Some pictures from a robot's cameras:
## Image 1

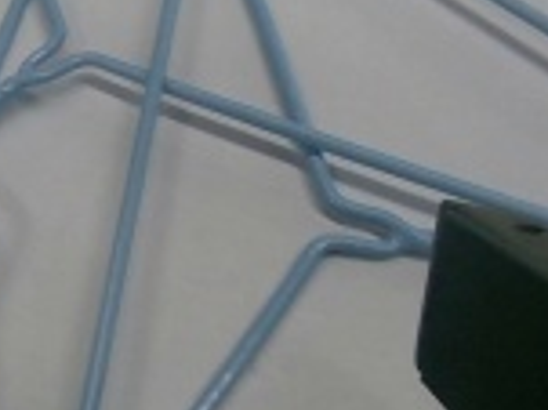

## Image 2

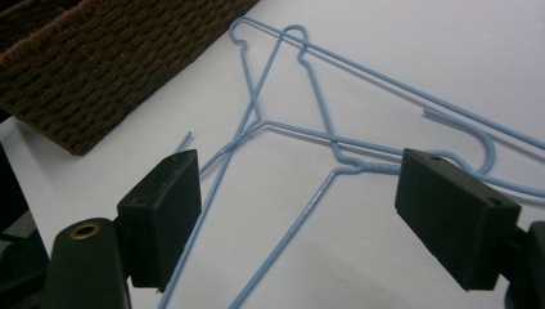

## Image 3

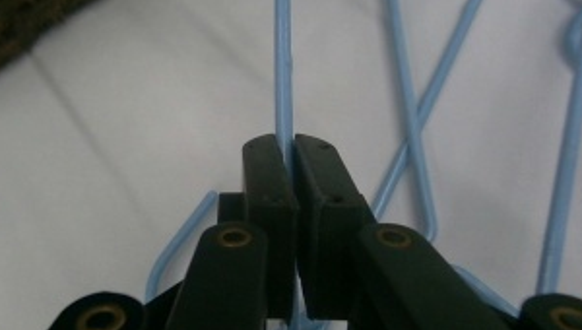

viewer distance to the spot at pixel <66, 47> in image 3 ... 19.1 centimetres
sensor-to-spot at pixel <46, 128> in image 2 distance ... 29.9 centimetres
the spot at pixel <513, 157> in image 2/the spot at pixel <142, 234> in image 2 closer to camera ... the spot at pixel <142, 234> in image 2
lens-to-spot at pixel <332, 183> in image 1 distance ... 21.1 centimetres
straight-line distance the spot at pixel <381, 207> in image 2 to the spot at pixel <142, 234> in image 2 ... 15.6 centimetres
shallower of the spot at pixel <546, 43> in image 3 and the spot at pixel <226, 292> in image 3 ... the spot at pixel <226, 292> in image 3
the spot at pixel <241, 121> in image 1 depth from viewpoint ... 21.8 centimetres
